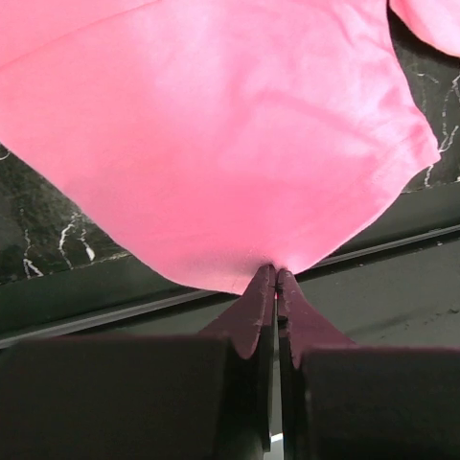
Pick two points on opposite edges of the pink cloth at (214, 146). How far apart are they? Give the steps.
True size ≈ 22.4 cm
Edges: (7, 146), (435, 146)
Size in the image = 435 − 7 = 428 px
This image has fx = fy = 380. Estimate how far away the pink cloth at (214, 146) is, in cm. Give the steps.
Depth = focal length × true size / size in the image = 380 × 22.4 / 428 = 19.9 cm
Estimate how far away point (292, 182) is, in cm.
19.9
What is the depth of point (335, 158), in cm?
20.4
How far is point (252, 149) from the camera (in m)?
0.193
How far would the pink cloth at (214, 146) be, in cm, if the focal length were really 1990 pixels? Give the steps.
Depth = focal length × true size / size in the image = 1990 × 22.4 / 428 = 104.1 cm
